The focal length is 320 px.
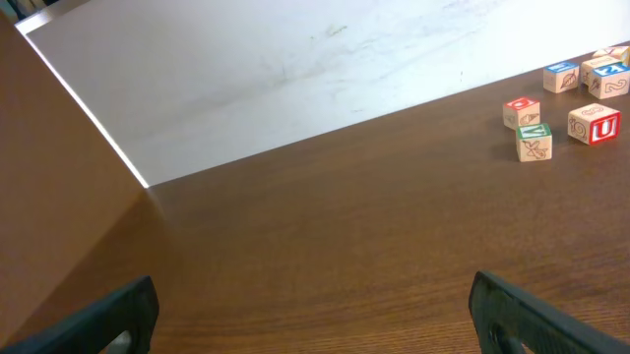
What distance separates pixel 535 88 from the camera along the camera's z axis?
0.49 metres

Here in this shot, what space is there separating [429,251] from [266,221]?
0.749 ft

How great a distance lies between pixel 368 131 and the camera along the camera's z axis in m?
0.57

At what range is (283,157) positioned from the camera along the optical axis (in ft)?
2.00

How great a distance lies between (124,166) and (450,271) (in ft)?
2.33

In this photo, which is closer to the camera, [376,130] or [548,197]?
[548,197]

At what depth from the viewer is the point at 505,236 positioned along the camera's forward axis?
0.945 ft

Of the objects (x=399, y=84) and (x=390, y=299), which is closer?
(x=390, y=299)

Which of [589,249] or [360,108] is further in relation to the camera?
[360,108]

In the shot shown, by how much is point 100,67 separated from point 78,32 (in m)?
0.07

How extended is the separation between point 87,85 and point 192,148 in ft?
0.78

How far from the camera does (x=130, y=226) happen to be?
59.7 cm

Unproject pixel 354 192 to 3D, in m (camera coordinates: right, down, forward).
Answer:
(0.052, 0.019, 0.431)

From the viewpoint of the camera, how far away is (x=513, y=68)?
1.796ft

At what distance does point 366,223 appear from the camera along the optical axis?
1.209 ft

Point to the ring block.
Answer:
(521, 111)

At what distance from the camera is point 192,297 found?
37.1cm

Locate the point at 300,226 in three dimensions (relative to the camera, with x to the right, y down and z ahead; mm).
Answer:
(-20, 62, 410)
